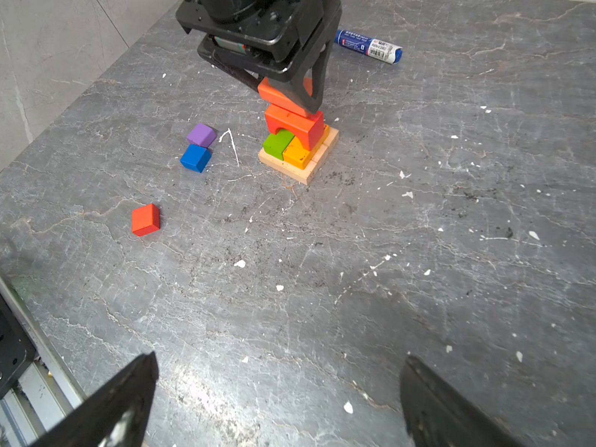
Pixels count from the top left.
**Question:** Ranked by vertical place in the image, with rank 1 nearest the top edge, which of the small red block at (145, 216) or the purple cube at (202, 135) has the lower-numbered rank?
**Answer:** The purple cube

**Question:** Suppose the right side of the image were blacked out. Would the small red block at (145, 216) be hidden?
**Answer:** No

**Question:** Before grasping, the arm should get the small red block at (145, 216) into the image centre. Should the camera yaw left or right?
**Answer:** Left

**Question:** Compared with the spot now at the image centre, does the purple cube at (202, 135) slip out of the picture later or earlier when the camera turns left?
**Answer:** Later

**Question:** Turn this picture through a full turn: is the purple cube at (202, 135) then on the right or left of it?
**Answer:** Left

